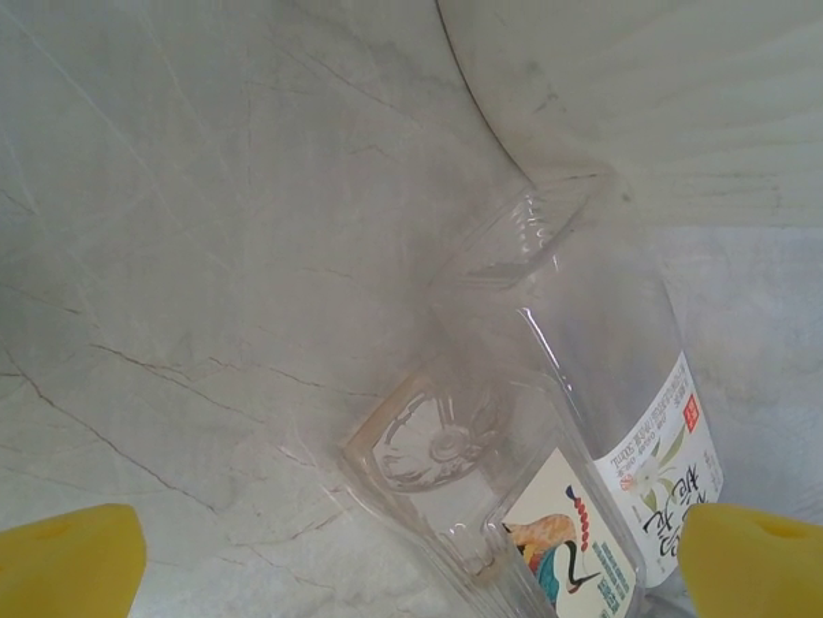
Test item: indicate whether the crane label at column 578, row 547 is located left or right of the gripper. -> My answer: right.
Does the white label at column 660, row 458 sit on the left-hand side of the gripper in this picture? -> no
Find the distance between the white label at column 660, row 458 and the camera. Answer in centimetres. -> It's 19.2 cm away.
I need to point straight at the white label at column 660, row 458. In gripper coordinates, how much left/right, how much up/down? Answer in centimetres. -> In the gripper frame, pointing the fingers straight at the white label at column 660, row 458 calls for a shift of 9.1 cm right and 5.4 cm down.
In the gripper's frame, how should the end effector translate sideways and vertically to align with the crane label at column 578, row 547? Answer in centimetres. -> It's 4.9 cm right and 5.1 cm down in the gripper's frame.
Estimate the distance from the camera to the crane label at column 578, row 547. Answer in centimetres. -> Its depth is about 15.3 cm.
